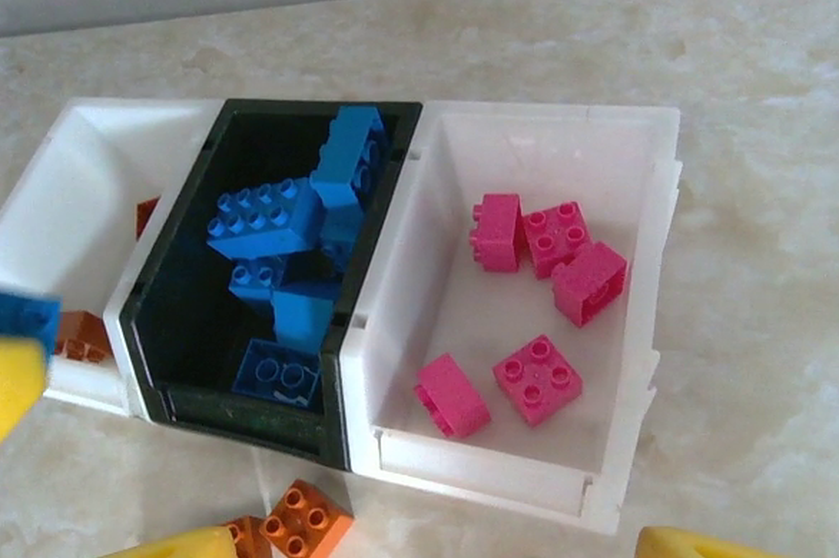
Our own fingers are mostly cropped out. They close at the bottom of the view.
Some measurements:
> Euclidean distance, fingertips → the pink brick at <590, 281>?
20.5 centimetres
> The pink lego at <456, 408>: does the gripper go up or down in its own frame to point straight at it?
down
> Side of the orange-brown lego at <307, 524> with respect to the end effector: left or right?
left
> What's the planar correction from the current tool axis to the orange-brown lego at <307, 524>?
left: 6.1 centimetres, then down: 12.4 centimetres
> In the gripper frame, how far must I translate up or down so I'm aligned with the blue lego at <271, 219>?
up: 0.8 centimetres
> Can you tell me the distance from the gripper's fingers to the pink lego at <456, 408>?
16.9 centimetres
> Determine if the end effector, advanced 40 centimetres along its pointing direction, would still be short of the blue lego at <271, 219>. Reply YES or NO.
NO
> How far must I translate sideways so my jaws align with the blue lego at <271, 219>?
left: 7.9 centimetres
